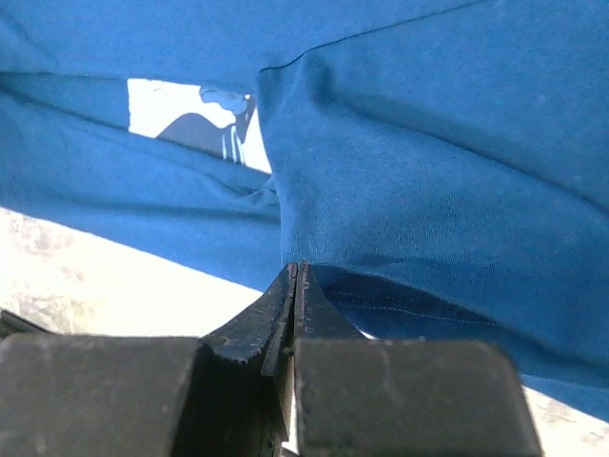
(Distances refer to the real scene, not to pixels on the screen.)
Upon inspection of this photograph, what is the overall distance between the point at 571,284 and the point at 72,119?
0.328 meters

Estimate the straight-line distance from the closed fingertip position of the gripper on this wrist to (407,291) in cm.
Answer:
6.1

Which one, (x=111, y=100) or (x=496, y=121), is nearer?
(x=496, y=121)

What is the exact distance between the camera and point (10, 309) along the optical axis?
425 mm

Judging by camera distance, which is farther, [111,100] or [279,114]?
[111,100]

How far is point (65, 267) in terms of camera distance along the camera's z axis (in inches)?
13.60

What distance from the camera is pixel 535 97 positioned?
147mm

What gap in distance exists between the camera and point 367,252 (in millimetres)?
180

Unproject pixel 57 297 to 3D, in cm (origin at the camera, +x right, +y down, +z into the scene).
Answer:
(-25.3, 7.0, 36.8)

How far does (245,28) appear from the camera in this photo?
196mm

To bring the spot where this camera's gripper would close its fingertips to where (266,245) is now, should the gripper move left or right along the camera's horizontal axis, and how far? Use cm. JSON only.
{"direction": "left", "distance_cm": 2.1}

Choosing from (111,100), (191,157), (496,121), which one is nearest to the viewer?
(496,121)

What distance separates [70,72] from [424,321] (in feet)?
0.946

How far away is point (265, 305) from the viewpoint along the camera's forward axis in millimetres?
100

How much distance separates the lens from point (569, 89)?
5.55 inches

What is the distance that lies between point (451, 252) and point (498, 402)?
150 millimetres

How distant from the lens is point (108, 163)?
0.893 feet

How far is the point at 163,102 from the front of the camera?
235 millimetres

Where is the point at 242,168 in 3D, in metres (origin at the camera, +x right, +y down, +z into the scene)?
(-0.041, -0.034, 0.219)

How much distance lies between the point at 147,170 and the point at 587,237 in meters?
0.251

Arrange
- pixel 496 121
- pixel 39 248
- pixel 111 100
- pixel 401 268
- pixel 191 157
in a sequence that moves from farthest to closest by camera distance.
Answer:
pixel 39 248
pixel 111 100
pixel 191 157
pixel 401 268
pixel 496 121

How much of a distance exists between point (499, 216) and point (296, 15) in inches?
5.29

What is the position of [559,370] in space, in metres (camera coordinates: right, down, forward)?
(0.110, 0.064, 0.164)

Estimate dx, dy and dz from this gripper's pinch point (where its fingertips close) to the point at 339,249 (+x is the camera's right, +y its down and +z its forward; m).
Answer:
(0.018, -0.007, 0.033)

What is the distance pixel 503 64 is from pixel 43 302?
0.451m

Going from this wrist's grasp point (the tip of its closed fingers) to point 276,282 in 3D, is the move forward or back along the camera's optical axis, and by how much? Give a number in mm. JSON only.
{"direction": "back", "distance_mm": 28}
